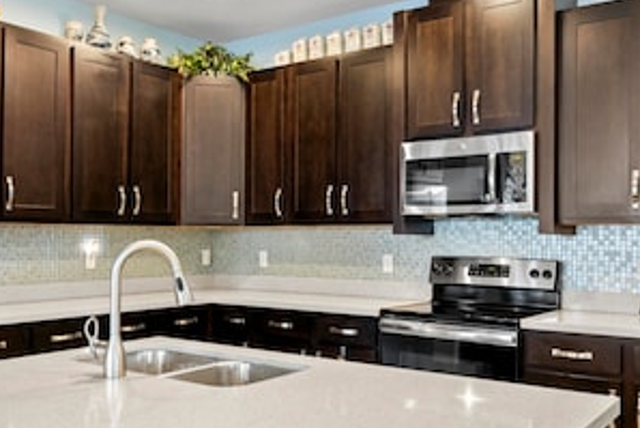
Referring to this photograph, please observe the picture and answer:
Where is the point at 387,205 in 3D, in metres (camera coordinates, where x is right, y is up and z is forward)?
(0.38, 0.04, 3.98)

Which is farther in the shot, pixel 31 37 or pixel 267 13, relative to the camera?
pixel 267 13

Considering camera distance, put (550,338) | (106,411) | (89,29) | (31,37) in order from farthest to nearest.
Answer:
1. (89,29)
2. (31,37)
3. (550,338)
4. (106,411)

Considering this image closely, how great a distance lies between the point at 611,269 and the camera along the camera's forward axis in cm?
354

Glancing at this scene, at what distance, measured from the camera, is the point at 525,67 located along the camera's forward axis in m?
3.44

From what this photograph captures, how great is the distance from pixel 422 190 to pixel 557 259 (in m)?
0.80

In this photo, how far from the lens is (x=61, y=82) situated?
12.7ft

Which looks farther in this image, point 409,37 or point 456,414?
point 409,37

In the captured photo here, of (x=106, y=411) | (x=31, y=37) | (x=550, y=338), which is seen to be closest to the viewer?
(x=106, y=411)

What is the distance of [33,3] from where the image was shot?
13.4 feet

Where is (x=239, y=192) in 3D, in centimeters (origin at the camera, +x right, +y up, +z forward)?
(-53, 14, 459)

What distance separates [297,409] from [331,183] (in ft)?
9.13

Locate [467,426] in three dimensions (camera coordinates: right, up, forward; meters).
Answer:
(0.29, -0.42, 1.37)

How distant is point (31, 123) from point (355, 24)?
2.13m

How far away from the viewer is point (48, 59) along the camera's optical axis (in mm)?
3793

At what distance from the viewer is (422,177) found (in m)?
3.78

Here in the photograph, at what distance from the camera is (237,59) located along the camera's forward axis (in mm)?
4597

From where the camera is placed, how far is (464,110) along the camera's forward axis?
3.64 m

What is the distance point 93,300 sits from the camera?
4.10 m

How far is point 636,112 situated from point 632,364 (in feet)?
3.66

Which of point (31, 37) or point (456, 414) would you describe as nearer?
point (456, 414)

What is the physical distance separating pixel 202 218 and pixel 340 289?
1012 mm

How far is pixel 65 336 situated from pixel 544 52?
2.76m
